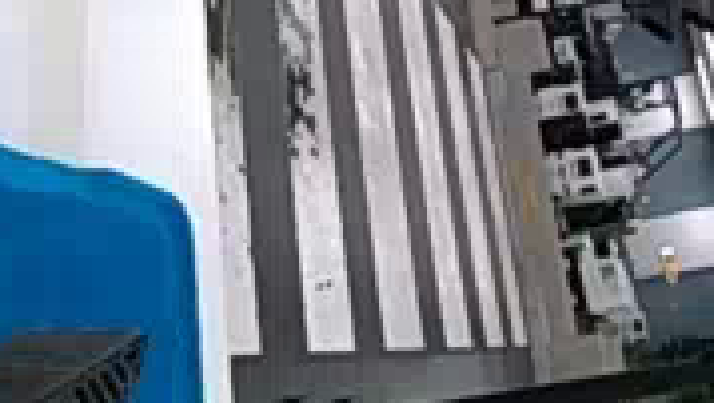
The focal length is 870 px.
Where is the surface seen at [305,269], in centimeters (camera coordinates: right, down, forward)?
(-15.3, 20.4, 278.7)

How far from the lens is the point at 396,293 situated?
143.11 inches

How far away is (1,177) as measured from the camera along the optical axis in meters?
0.36

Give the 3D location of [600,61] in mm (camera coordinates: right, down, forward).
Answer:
(2269, -1294, 7805)

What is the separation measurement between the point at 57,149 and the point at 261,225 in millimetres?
2049

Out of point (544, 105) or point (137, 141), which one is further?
point (544, 105)

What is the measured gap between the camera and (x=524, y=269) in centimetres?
697.7

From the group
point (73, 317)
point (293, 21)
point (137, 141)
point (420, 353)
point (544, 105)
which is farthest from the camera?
point (544, 105)

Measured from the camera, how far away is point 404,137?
13.750 ft

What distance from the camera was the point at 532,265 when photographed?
713.1 centimetres

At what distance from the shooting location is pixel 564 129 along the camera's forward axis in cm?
819.4

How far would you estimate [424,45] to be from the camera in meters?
4.90

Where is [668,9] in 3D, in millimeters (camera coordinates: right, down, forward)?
(2598, -1589, 6877)

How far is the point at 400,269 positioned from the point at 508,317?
2.40m

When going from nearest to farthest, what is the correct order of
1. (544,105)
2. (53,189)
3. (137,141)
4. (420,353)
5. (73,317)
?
(53,189)
(73,317)
(137,141)
(420,353)
(544,105)

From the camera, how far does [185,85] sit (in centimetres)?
65.6

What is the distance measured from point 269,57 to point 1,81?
93.58 inches

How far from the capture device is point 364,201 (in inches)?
136.07

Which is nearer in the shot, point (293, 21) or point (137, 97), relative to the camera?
point (137, 97)

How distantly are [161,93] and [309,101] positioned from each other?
2452 millimetres

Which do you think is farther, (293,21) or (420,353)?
(420,353)

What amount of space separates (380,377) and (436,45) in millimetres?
2545

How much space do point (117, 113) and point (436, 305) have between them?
3.71m
